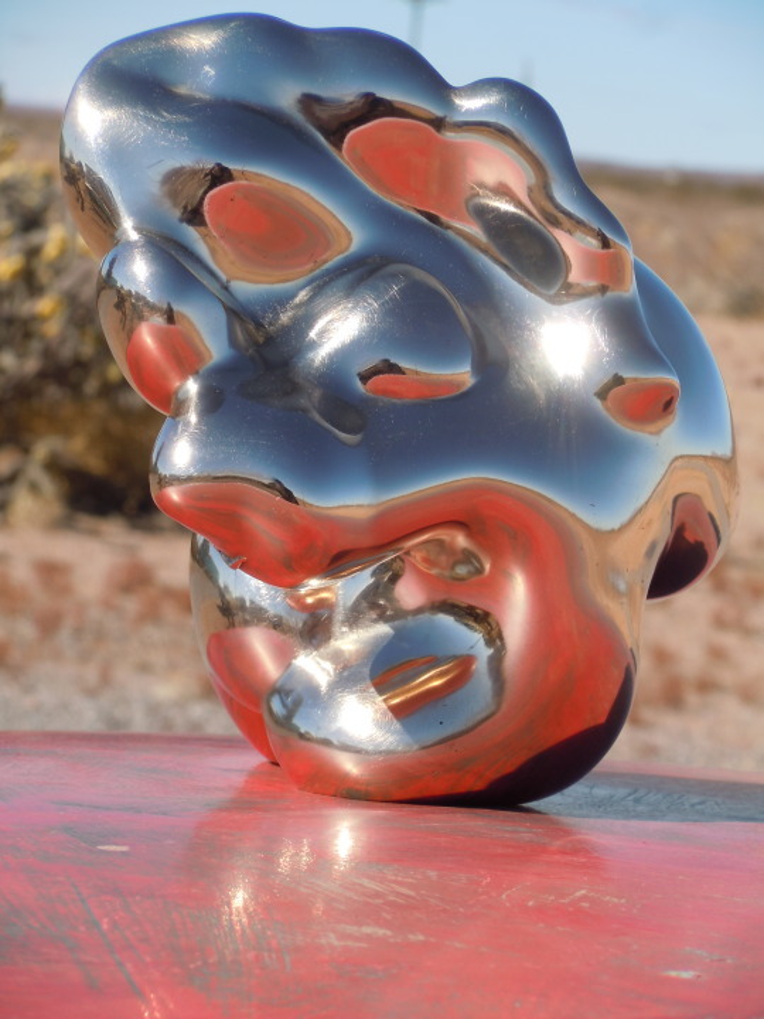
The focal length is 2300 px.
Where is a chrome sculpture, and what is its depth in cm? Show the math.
Position in the image: (396, 401)
Endpoints: (221, 21), (572, 780)
Span in the image = sqrt((572 - 221)**2 + (780 - 21)**2) = 836 px
Real span ~ 21.0 cm
Depth = focal length * real span / span in the image = 2300 * 21.0 / 836 = 57.8 cm
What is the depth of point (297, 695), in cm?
59.5
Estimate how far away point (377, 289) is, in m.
0.573
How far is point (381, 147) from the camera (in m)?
0.585
